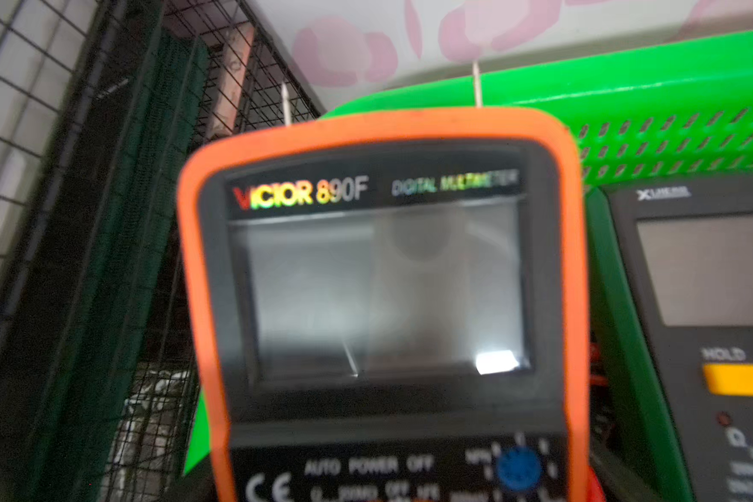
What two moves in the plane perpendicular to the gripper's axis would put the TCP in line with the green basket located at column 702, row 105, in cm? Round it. Shift 11 centimeters to the right and 9 centimeters up.
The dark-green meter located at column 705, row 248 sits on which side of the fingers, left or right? Pretty sure it's right.
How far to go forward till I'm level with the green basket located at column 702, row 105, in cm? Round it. Estimated 6 centimeters.
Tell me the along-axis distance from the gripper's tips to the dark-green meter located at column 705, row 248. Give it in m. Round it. Around 0.02 meters to go.
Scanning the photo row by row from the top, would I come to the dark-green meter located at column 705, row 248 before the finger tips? Yes.
